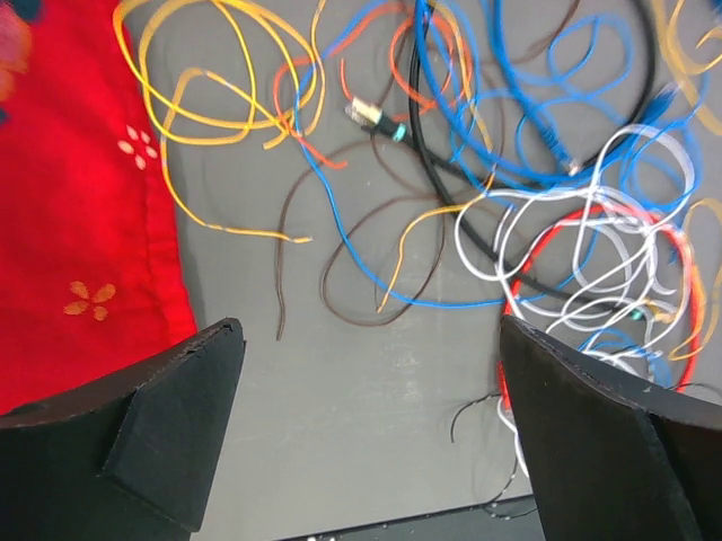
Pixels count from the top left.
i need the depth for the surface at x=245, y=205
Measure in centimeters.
29.6 centimeters
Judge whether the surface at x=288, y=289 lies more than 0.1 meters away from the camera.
Yes
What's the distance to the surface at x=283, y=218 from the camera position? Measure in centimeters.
30.3 centimeters
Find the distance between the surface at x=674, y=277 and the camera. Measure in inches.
15.5 inches
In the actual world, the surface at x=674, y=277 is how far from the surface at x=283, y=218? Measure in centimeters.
34.9 centimeters
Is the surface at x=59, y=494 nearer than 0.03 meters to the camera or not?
No
